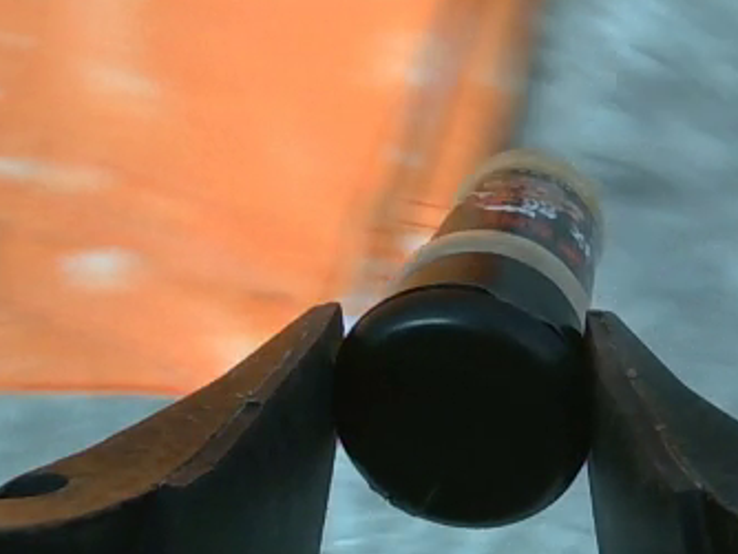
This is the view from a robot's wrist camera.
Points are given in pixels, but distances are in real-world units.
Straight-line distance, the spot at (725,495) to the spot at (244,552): 52 mm.
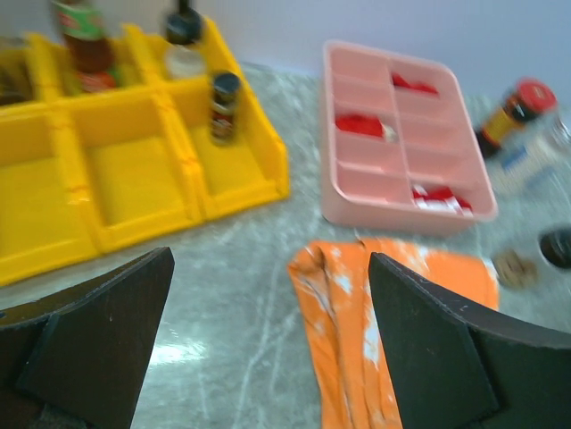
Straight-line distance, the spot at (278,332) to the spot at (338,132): 281 mm.
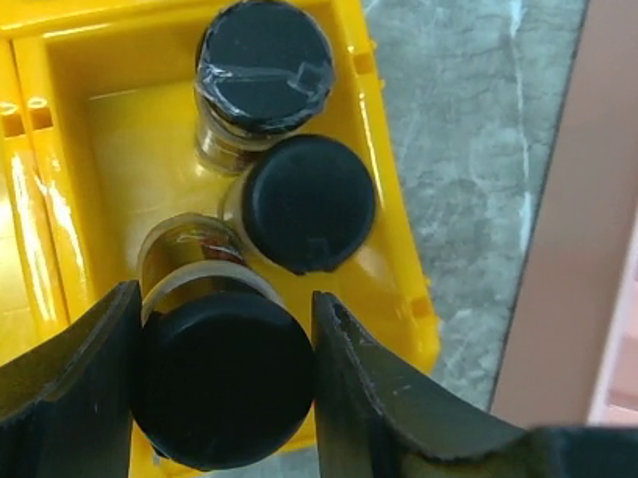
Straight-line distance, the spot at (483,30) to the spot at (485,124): 47 mm.
